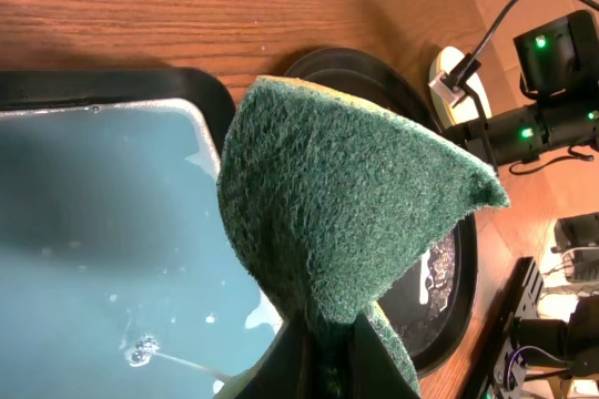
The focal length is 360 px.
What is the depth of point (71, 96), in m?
0.218
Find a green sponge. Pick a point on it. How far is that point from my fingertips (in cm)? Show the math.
Where the fingertips would meet: pixel (325, 327), depth ≈ 9.5 cm
Green sponge: pixel (349, 187), depth ≈ 8.4 cm
Forward = object depth - fingertip depth = 8.4 - 9.5 = -1.1 cm
Right of the fingertips ≈ 0.6 cm
Down from the fingertips ≈ -3.7 cm
Total distance = √(forward² + right² + down²) = √((-1.1)² + 0.6² + (-3.7)²) = 3.9 cm
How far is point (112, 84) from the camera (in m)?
0.233
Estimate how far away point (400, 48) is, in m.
0.549
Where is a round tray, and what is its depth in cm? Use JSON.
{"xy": [344, 70], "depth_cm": 41.8}
